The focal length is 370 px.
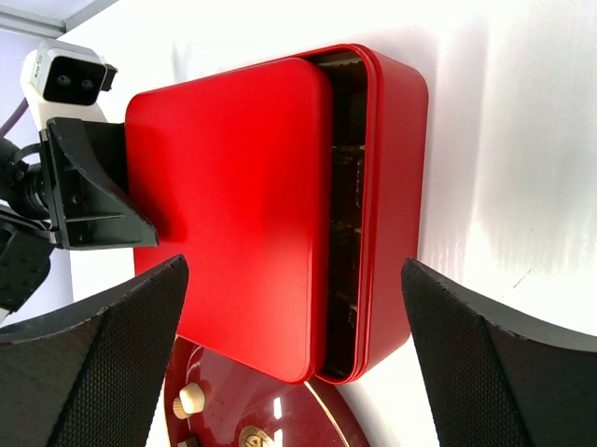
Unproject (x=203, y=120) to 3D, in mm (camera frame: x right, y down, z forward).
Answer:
(-59, -64, 225)

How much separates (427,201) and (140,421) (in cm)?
18.0

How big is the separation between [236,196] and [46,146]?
159 mm

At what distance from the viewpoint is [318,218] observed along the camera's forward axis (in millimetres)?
185

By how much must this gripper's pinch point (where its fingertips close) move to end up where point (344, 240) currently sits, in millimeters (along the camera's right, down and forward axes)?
(27, -8, 50)

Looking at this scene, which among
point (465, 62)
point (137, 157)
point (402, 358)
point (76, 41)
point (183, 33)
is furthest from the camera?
point (76, 41)

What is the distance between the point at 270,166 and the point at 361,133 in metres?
0.051

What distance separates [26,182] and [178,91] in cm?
16.1

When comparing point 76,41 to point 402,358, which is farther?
point 76,41

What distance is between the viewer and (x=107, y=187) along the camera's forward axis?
0.252 m

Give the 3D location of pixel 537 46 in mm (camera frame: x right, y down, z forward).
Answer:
(114, -85, 173)

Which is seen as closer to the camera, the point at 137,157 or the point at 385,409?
the point at 385,409

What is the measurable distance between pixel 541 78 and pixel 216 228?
0.628ft

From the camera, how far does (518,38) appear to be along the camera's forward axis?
0.178m

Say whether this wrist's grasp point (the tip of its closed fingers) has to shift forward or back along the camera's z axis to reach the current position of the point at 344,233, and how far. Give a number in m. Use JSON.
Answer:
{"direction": "forward", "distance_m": 0.050}

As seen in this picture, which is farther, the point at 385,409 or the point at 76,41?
the point at 76,41

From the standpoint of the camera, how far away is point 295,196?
0.189m

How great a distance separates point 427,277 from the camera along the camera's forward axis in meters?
0.122

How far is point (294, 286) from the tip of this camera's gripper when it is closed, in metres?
0.050

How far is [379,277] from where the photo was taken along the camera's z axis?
191 mm

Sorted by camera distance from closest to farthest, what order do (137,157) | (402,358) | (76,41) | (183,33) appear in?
(402,358), (137,157), (183,33), (76,41)

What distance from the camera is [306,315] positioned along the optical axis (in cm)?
19.4

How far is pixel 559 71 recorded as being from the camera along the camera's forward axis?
16.8 cm

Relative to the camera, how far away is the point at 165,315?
127mm

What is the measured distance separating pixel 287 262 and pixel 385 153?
2.99 inches

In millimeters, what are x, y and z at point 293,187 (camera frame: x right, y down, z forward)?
(-3, -18, 189)

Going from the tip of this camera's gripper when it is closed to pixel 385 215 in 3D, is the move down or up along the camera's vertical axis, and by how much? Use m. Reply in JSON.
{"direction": "up", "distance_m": 0.022}
